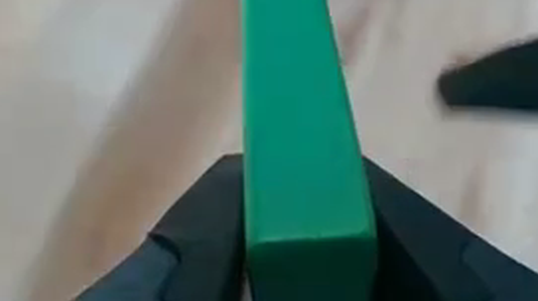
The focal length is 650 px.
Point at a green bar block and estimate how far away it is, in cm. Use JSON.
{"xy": [306, 197], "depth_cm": 7.7}
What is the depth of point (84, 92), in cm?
24.6
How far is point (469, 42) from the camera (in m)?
0.36
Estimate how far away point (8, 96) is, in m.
0.23
